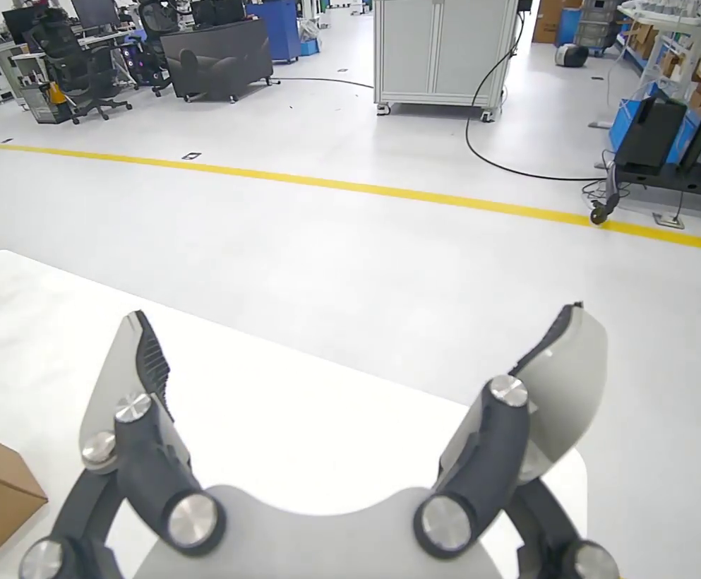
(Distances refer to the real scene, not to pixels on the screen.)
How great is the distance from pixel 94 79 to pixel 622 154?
14.850 ft

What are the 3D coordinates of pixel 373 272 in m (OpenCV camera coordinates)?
(0.084, -0.069, 1.391)

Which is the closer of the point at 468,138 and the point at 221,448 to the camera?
the point at 221,448

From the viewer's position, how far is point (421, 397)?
1.173 ft

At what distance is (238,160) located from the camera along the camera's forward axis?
2.199m

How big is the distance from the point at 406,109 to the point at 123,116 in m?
2.714

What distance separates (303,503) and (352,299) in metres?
1.009

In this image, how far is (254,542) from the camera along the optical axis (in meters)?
0.053

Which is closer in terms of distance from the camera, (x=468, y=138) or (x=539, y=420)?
(x=539, y=420)

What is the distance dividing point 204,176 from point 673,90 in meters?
2.761

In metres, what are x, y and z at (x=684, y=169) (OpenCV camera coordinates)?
(1.666, -0.595, 1.596)

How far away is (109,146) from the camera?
2522mm

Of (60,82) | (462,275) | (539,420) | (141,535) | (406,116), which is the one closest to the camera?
(539,420)

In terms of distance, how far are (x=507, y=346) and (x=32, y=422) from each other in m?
1.172

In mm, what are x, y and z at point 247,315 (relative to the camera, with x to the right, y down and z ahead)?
(-394, 98, 1248)

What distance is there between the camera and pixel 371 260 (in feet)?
4.729

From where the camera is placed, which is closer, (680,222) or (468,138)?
(680,222)

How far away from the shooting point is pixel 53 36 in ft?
9.053

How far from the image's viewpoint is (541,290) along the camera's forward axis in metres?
1.286

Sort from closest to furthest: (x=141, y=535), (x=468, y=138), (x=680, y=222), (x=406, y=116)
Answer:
(x=141, y=535) < (x=680, y=222) < (x=468, y=138) < (x=406, y=116)

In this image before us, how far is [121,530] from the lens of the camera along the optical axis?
0.914 ft

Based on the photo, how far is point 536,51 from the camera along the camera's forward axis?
434.1cm

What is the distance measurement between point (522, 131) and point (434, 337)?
79.54 inches
